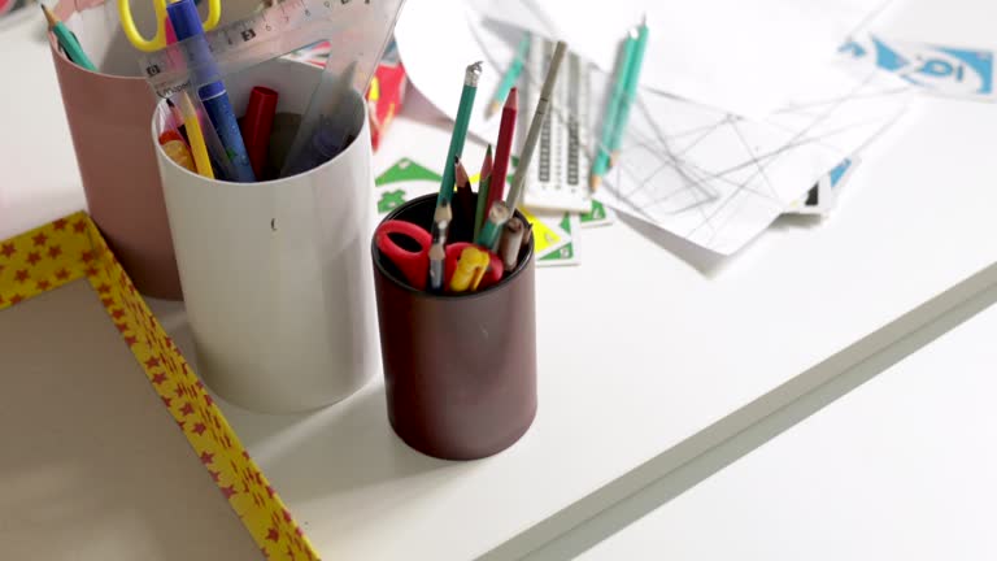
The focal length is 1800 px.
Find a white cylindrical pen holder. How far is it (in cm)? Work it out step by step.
Location: (278, 265)
Endpoints: (273, 62), (283, 411)
Apparent size = √((283 − 273)² + (411 − 62)²) = 349 px
True size ≈ 15.7 cm
Distance from the camera = focal length × true size / apparent size = 1800 × 15.7 / 349 = 81.0 cm
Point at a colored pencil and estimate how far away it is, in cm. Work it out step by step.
Location: (460, 129)
Endpoints: (438, 204), (478, 61)
Apparent size = √((478 − 438)² + (204 − 61)²) = 148 px
True size ≈ 6.3 cm
Distance from the camera = focal length × true size / apparent size = 1800 × 6.3 / 148 = 76.6 cm
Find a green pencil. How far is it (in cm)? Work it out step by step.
Location: (613, 112)
Endpoints: (593, 190), (632, 30)
Apparent size = √((632 − 593)² + (190 − 30)²) = 165 px
True size ≈ 9.4 cm
Distance from the camera = focal length × true size / apparent size = 1800 × 9.4 / 165 = 102.5 cm
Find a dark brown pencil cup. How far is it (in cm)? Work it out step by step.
Location: (457, 356)
Endpoints: (421, 198), (480, 457)
Apparent size = √((480 − 421)² + (457 − 198)²) = 266 px
True size ≈ 11.9 cm
Distance from the camera = focal length × true size / apparent size = 1800 × 11.9 / 266 = 80.5 cm
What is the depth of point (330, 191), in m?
0.781
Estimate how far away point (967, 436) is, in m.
0.895
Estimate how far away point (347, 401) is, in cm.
86.2
